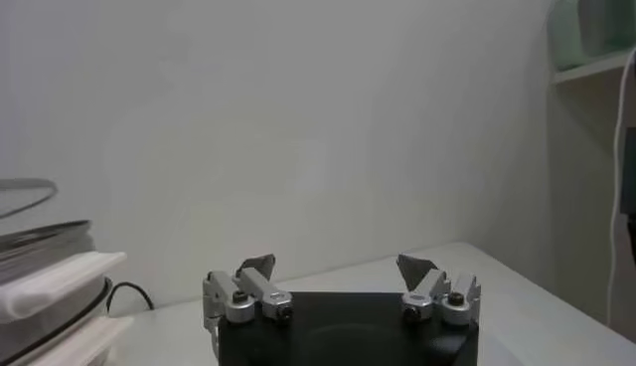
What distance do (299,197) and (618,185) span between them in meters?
0.496

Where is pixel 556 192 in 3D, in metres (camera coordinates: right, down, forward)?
(0.461, 0.016, 0.635)

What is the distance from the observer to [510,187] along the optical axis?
63.0 cm

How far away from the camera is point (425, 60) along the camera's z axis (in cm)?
58.6

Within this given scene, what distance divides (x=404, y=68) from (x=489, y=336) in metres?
0.443

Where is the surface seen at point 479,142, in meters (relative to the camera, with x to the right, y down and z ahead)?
(0.299, -0.079, 0.614)

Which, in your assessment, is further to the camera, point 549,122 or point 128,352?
point 549,122

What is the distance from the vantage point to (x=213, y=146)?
599 mm

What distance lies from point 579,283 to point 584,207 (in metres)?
0.162

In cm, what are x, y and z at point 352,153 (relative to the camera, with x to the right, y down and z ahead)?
(5.7, -5.7, 60.6)

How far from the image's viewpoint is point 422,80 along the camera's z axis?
0.591 meters

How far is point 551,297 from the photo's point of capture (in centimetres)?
40.6

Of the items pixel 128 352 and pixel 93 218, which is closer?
pixel 128 352

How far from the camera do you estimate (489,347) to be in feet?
1.129

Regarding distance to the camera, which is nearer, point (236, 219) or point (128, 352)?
point (128, 352)

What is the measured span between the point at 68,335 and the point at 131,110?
44.6 centimetres

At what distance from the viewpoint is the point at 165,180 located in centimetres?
60.5

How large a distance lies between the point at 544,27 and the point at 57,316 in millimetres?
795

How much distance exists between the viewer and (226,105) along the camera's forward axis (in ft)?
1.931

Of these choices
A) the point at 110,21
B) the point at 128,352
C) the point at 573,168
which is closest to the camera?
the point at 128,352

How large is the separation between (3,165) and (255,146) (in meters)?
0.468

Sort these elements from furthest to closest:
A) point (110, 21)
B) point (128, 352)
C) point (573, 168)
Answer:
point (573, 168) > point (110, 21) > point (128, 352)

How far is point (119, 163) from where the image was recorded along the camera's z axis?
0.600 m
